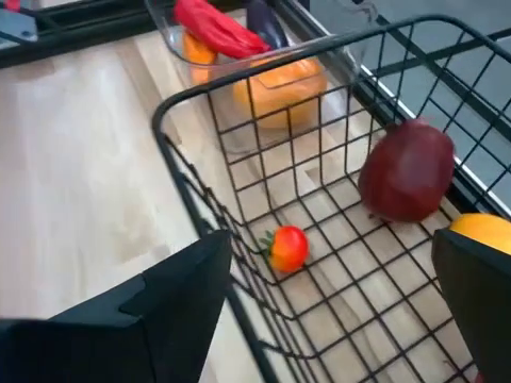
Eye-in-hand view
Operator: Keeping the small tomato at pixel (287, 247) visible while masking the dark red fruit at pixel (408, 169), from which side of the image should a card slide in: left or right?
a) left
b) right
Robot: b
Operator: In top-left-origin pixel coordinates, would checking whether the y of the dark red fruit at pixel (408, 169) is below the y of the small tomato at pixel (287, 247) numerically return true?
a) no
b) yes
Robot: b
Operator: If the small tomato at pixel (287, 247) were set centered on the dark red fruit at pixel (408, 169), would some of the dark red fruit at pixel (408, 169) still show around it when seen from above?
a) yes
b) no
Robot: a
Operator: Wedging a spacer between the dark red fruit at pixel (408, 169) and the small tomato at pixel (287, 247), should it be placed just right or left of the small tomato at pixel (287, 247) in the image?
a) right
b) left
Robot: a
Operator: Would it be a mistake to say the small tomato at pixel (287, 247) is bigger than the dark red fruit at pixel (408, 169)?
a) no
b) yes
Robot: b
